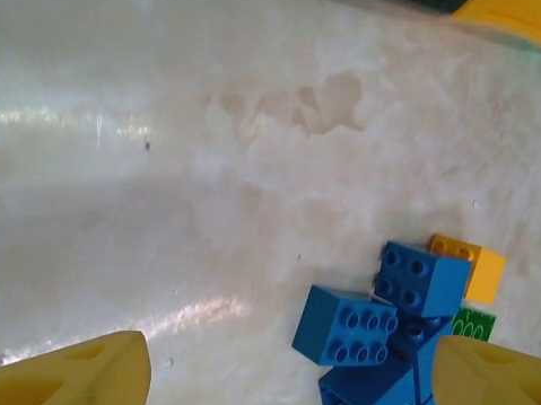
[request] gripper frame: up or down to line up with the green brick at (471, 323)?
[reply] In the gripper frame, pointing straight at the green brick at (471, 323) requires the gripper to move down.
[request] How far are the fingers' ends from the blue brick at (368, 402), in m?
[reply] Around 0.139 m to the blue brick at (368, 402).
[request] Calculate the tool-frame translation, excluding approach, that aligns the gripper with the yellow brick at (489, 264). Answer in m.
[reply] Shift 0.118 m to the right and 0.080 m down.
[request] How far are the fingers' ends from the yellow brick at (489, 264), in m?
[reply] Around 0.206 m to the yellow brick at (489, 264).
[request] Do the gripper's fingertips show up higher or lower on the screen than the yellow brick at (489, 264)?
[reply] The gripper's fingertips are lower in the frame.
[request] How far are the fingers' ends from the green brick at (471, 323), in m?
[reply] Around 0.231 m to the green brick at (471, 323).
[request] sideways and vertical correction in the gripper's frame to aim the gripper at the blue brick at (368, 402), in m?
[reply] The sideways and vertical offset from the gripper's axis to the blue brick at (368, 402) is 0.037 m to the right and 0.110 m down.
